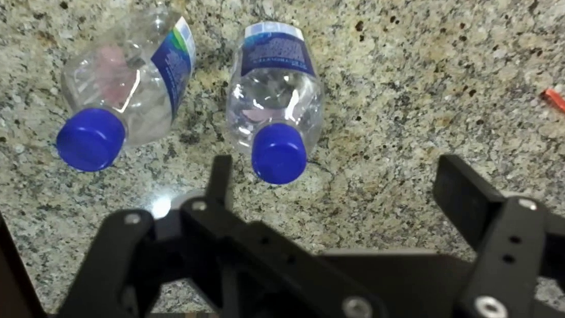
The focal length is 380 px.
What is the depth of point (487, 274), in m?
0.079
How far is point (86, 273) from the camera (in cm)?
8.6
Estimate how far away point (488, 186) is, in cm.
13.0
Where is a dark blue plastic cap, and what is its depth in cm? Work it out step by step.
Pixel: (92, 132)
Edge pixels: (71, 166), (110, 113)
Apparent size = √((110 - 71)² + (166 - 113)²) = 66 px
Real size ≈ 3.4 cm
Distance = focal length · real size / apparent size = 380 · 3.4 / 66 = 19.6 cm
